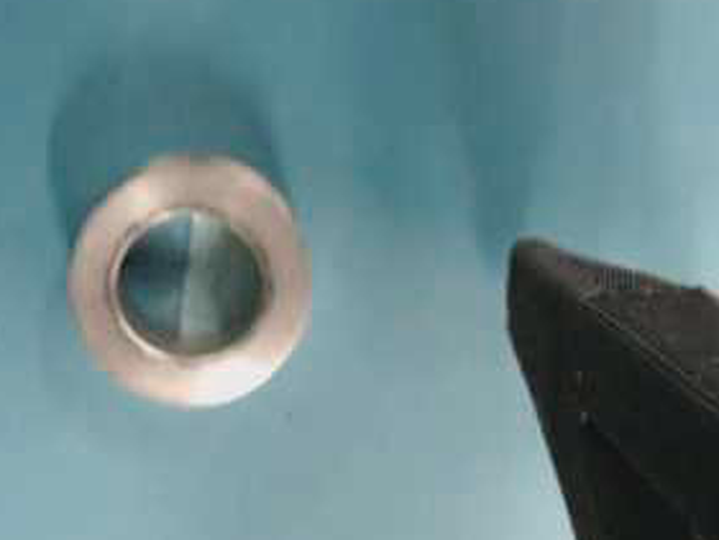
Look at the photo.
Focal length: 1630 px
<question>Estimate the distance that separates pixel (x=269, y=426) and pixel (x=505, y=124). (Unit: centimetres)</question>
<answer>about 3.6 centimetres</answer>
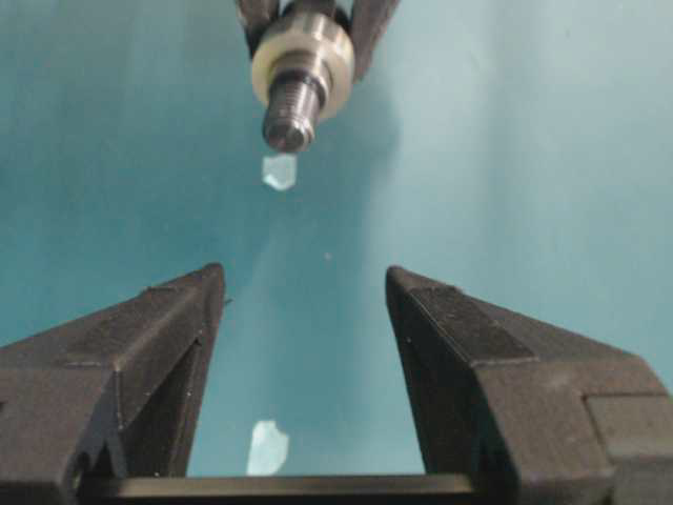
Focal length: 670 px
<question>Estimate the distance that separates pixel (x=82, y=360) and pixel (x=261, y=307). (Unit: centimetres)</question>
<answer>about 11.0 centimetres</answer>
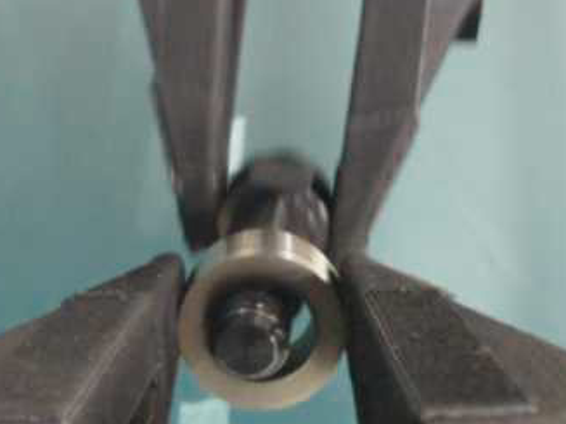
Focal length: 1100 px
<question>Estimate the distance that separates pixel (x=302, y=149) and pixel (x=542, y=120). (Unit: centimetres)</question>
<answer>about 5.7 centimetres</answer>
